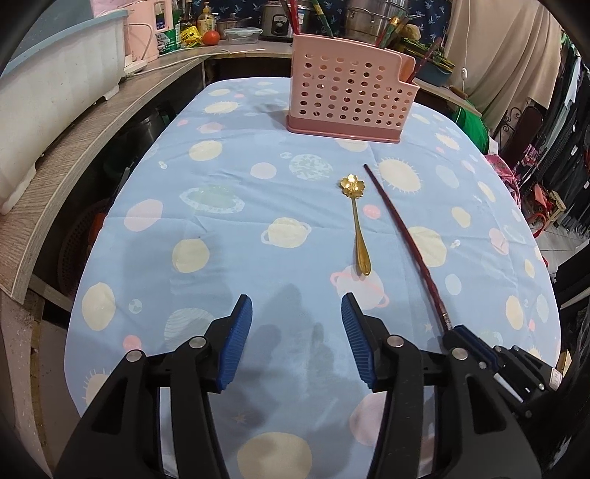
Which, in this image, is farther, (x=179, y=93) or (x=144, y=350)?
(x=179, y=93)

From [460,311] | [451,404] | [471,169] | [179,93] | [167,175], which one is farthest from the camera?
[179,93]

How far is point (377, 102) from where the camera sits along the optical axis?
0.260 metres

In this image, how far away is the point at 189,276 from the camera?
17.2 centimetres

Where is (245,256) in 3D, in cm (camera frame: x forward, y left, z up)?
(18.8, 4.3, -1.4)

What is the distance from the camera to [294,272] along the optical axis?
0.605ft

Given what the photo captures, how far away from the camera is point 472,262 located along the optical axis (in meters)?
0.204

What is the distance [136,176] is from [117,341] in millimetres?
202

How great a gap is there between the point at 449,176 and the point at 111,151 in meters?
0.780

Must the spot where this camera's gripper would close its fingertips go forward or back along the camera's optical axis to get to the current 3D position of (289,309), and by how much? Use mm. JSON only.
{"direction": "forward", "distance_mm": 36}

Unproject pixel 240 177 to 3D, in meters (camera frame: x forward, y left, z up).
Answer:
(0.239, 0.061, 0.068)

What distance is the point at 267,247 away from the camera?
0.639 ft

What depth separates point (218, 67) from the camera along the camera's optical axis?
0.629 meters

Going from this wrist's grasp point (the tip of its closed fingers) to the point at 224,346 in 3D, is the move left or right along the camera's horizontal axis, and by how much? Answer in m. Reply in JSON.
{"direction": "left", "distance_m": 0.027}

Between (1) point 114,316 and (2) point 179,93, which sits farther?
(2) point 179,93

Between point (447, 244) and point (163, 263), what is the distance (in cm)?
29.1

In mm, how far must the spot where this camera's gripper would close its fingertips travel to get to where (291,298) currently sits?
43

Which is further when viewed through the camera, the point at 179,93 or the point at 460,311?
the point at 179,93

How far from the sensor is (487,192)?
0.286 m

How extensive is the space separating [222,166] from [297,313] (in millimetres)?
186

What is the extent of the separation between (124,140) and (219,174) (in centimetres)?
44.8

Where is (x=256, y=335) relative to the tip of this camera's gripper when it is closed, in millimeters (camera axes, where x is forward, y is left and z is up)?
(23, 29, -36)

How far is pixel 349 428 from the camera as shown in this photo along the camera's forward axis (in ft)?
0.385

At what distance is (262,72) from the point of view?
652mm

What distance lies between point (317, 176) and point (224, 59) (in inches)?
27.67

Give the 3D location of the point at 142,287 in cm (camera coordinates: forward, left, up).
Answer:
(16.0, 13.2, -4.2)

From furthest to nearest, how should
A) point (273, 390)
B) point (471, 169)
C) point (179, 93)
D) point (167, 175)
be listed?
1. point (179, 93)
2. point (471, 169)
3. point (167, 175)
4. point (273, 390)
